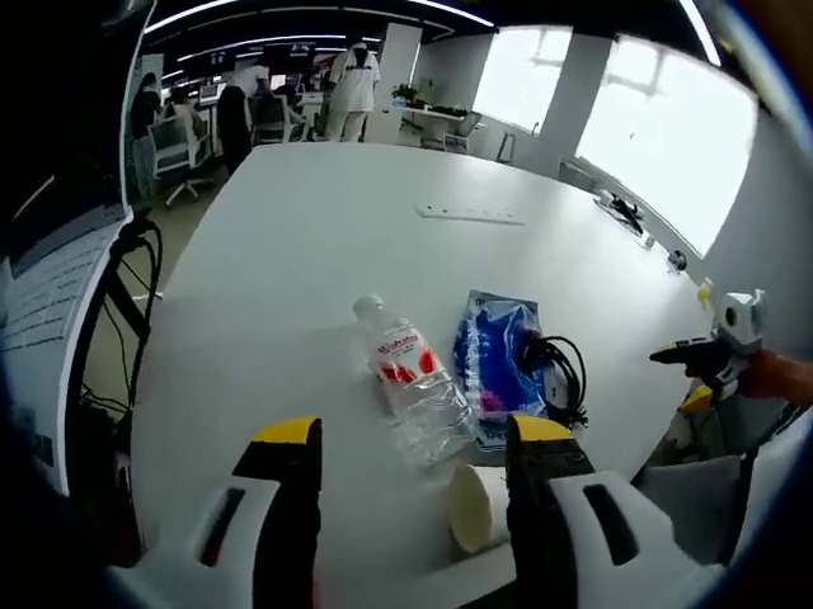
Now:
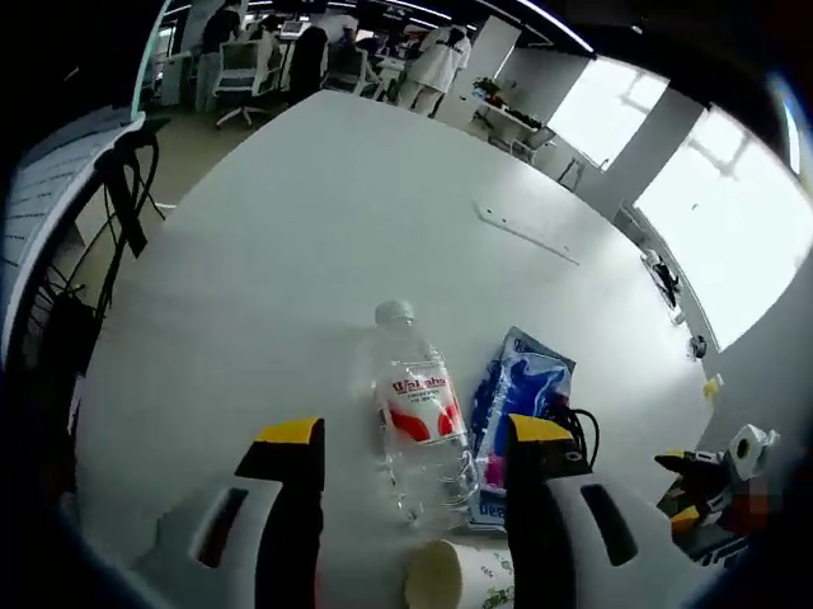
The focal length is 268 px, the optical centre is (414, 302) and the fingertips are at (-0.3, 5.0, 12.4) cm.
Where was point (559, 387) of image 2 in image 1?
[526, 324]
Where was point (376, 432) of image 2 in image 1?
[381, 396]
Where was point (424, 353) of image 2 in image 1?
[396, 323]
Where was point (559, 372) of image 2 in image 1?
[517, 310]
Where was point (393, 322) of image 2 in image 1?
[367, 311]
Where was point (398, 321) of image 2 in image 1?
[370, 309]
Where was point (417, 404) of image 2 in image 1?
[400, 357]
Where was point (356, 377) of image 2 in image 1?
[353, 363]
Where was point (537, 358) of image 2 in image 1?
[495, 305]
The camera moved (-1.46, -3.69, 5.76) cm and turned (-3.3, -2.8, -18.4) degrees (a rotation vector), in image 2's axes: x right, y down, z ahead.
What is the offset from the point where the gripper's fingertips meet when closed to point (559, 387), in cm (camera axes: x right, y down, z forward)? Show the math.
In image 1: (526, 324)
Lens distortion: too large to triangulate
Depth by eye ≈ 24.1 cm
Right of the camera ≈ 15.2 cm
Down from the camera ≈ 8.9 cm
Offset = (right, down, depth) - fingertips = (15.2, 8.9, 24.1) - (-0.3, 5.0, 12.4) = (15.5, 3.9, 11.7) cm
Between the fingers? no
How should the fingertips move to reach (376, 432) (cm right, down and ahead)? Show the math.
In image 1: (381, 396)
Lens distortion: too large to triangulate
Depth by eye ≈ 19.0 cm
Right of the camera ≈ -2.9 cm
Down from the camera ≈ 10.1 cm
Offset = (right, down, depth) - fingertips = (-2.9, 10.1, 19.0) - (-0.3, 5.0, 12.4) = (-2.6, 5.1, 6.6) cm
Between the fingers? no
